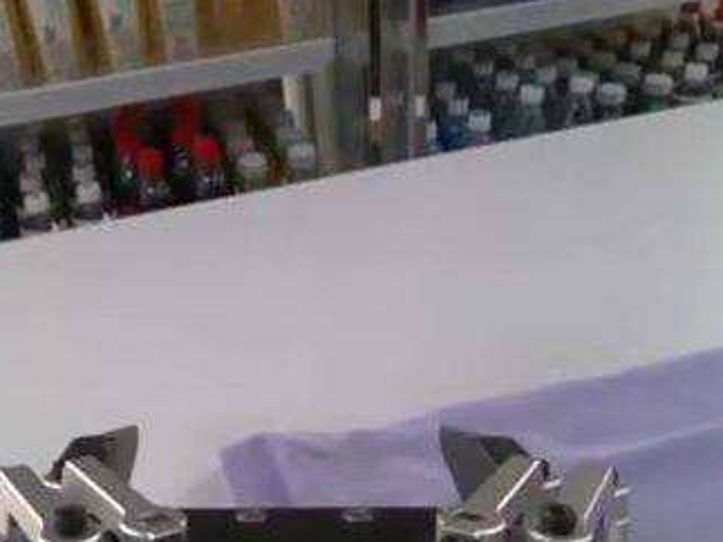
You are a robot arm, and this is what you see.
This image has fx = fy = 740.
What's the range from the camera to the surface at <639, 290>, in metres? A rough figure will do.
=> approx. 0.35 m
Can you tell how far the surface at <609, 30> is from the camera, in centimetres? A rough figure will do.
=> approx. 136 cm
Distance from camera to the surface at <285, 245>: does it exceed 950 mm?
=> no
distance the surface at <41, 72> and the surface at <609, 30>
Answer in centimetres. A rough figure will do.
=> approx. 99 cm
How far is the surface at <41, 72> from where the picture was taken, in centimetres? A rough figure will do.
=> approx. 84 cm
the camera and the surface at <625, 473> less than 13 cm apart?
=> no
